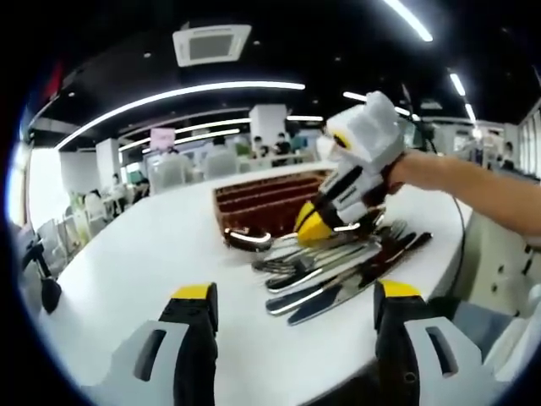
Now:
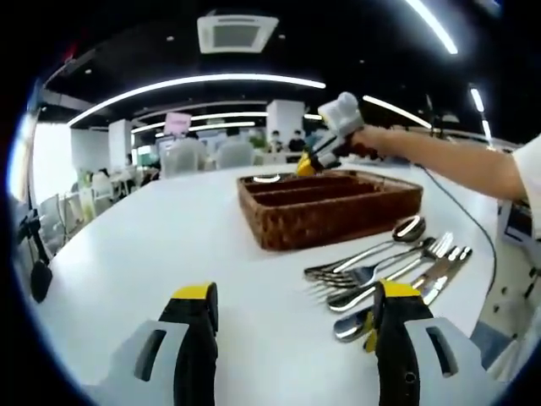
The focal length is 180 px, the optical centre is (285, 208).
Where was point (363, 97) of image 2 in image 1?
[344, 94]
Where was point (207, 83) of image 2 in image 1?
[188, 95]
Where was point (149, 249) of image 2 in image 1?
[143, 257]
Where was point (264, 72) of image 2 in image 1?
[243, 79]
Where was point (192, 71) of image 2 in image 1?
[172, 85]
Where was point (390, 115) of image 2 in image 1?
hidden
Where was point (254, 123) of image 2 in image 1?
[238, 130]
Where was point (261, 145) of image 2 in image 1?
[246, 152]
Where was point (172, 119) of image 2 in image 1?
[157, 134]
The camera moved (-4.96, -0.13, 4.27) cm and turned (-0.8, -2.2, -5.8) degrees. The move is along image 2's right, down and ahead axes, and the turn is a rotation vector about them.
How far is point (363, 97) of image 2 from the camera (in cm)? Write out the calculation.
Same point in image 1: (344, 94)
Lens distortion: too large to triangulate
Depth by eye ≈ 319.9 cm
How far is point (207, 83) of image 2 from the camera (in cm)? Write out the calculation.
Same point in image 1: (188, 95)
Lens distortion: too large to triangulate
Depth by eye ≈ 277.2 cm
